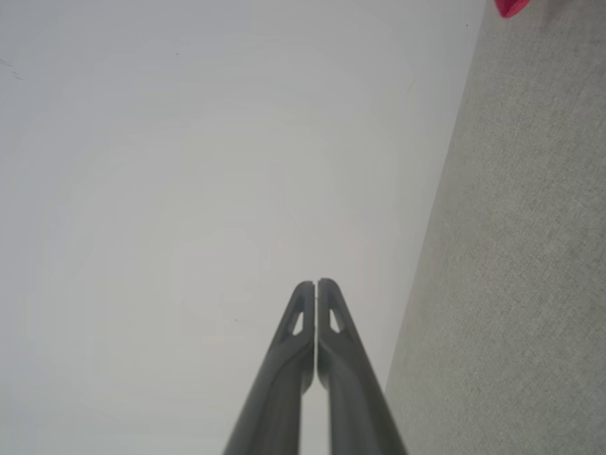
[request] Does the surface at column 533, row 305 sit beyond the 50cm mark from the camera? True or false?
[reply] false
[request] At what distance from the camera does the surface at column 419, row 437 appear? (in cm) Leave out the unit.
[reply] 38.3
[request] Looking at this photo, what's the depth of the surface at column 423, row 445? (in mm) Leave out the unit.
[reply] 368
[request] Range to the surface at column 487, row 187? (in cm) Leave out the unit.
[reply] 26.4
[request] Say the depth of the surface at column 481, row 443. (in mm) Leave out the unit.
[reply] 246
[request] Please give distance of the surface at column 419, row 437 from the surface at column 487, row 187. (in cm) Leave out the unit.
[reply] 30.3
